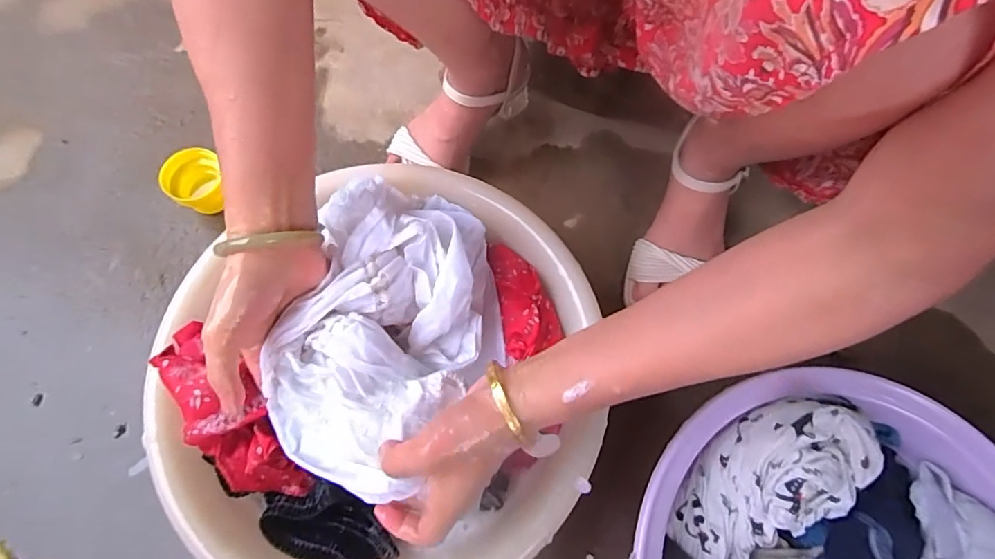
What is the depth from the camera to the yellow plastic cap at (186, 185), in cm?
54.0
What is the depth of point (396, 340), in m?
0.345
